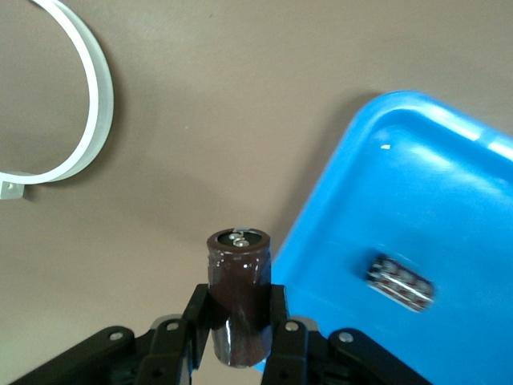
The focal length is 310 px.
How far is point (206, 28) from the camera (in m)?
0.25
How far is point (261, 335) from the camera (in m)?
0.14
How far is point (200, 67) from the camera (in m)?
0.25
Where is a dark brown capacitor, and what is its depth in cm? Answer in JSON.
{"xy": [239, 254], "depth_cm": 13.0}
